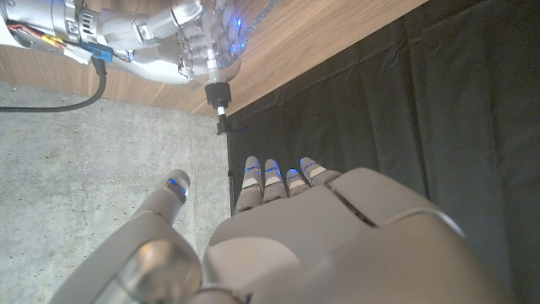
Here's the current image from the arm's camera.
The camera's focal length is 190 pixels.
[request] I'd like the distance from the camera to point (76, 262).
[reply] About 0.572 m.
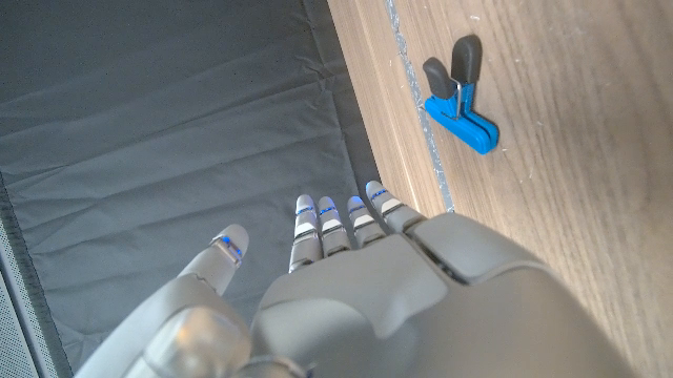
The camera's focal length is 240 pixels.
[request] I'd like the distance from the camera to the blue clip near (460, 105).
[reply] About 0.169 m.
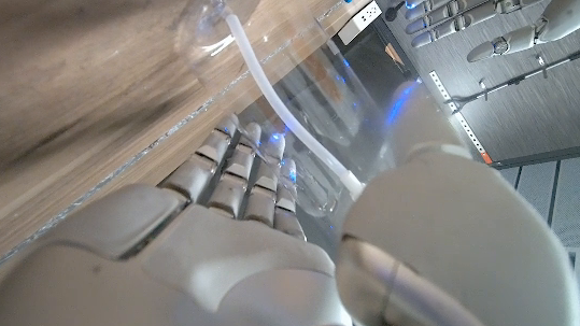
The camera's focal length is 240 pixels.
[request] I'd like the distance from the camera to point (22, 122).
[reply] About 0.079 m.
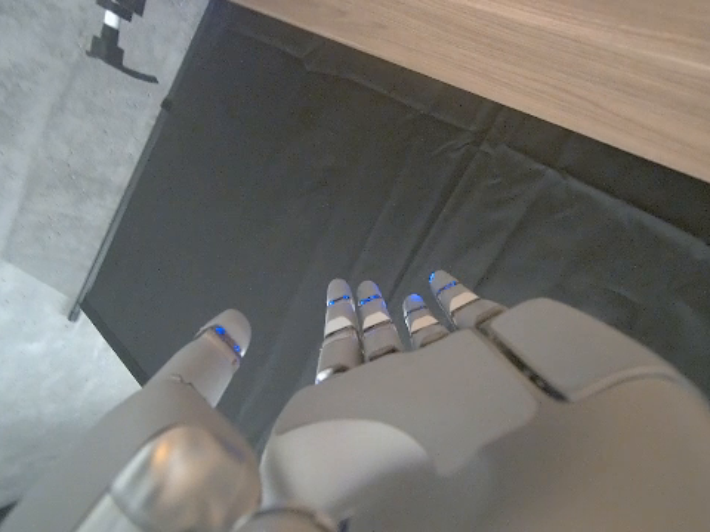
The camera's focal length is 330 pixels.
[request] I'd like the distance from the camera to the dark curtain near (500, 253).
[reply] About 0.483 m.
